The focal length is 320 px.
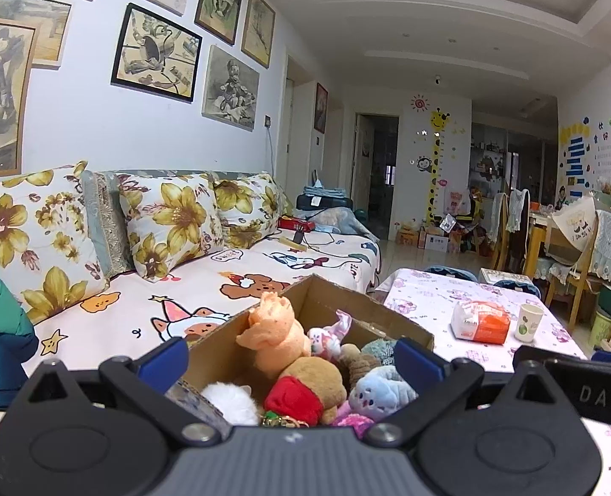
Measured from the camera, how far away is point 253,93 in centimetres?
178.7

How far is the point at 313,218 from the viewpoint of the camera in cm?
188.6

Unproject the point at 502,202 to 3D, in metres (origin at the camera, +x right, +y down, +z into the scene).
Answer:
(1.485, -0.359, 2.051)

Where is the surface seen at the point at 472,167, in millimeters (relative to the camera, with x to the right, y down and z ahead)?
(2203, -1086, 3684)

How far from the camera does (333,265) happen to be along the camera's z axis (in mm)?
1289

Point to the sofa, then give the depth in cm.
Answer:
[210, 291], 86.4 cm

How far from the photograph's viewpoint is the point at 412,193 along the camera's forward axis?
11.820ft

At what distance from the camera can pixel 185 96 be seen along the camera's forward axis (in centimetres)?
126.5

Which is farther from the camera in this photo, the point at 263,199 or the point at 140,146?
the point at 263,199

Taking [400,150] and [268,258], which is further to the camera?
[400,150]

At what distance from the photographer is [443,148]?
3.387 meters

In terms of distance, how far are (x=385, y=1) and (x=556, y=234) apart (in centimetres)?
187.6

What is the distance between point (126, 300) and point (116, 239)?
0.935 feet

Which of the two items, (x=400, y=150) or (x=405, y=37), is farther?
(x=400, y=150)

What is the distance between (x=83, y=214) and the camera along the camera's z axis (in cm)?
68.0

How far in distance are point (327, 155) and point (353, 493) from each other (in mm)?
3641

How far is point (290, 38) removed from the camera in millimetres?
2109
